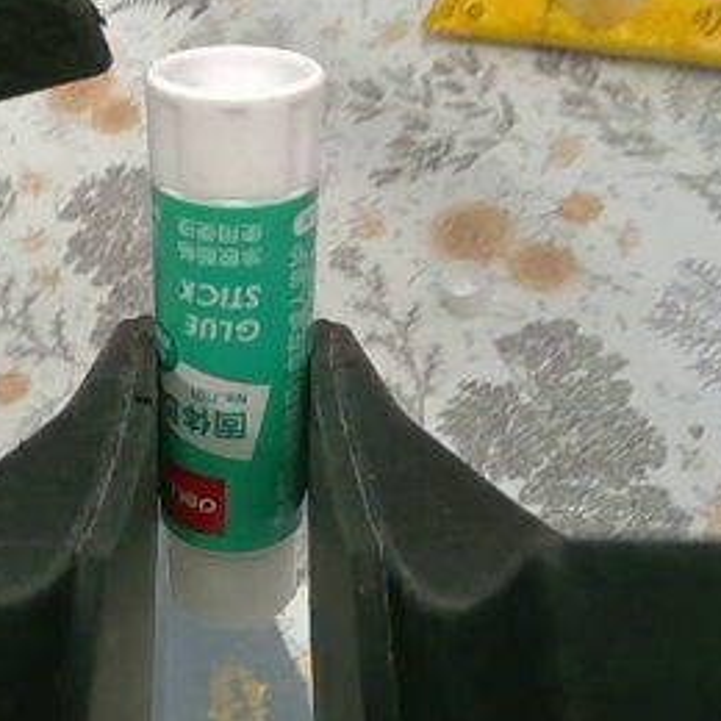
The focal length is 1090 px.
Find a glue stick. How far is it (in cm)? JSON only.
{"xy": [237, 112], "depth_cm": 11.5}
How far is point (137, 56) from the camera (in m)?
0.70
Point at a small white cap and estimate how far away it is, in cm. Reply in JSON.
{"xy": [226, 589], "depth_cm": 13.1}
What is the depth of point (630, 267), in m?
0.51
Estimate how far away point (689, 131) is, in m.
0.55
